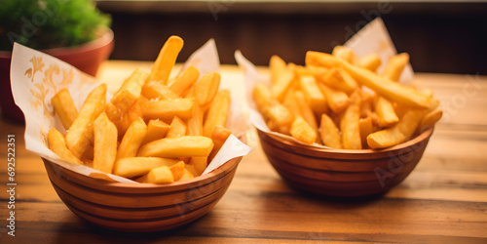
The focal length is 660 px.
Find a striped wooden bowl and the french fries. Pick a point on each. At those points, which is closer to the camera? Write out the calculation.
Striped wooden bowl: pixel (140, 198), depth ≈ 49.0 cm
French fries: pixel (146, 124), depth ≈ 54.3 cm
Comparison: 49.0 < 54.3
Closer to the camera: striped wooden bowl
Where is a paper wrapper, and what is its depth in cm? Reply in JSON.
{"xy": [79, 84], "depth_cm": 60.3}
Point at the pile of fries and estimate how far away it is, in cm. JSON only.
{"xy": [344, 101], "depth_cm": 58.3}
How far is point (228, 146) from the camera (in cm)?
52.3
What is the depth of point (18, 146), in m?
0.666
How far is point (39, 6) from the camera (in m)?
0.709
